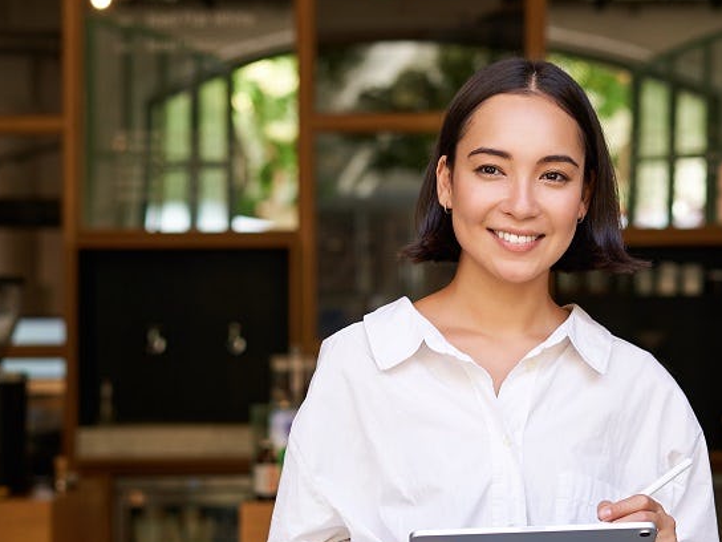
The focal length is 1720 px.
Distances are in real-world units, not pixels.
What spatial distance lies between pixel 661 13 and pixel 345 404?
14.6 ft

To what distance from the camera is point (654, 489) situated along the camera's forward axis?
1.75m

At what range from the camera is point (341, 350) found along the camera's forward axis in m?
1.91

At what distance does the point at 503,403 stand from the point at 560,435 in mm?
71

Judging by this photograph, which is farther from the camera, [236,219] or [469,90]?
[236,219]

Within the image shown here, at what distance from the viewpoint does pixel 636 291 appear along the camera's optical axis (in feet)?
19.6

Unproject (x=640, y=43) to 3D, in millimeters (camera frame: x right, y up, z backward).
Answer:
(983, 801, -6067)

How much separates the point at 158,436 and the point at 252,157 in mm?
1076

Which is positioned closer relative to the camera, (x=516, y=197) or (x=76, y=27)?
(x=516, y=197)

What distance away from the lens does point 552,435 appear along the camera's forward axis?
1.87 m

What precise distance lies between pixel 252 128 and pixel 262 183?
20 centimetres

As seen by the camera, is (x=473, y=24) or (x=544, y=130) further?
(x=473, y=24)

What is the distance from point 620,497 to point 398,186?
4280 millimetres

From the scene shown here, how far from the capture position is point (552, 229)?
191 centimetres

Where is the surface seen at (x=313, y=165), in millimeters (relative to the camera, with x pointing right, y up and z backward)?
(-166, 372, -6109)

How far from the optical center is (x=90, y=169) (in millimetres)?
6100

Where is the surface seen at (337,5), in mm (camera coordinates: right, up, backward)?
(-81, 933, -6108)

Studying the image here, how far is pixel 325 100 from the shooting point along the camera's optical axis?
6119mm

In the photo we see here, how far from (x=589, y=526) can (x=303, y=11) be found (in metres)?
4.58

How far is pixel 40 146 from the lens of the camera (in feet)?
20.0

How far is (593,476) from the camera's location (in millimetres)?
1874
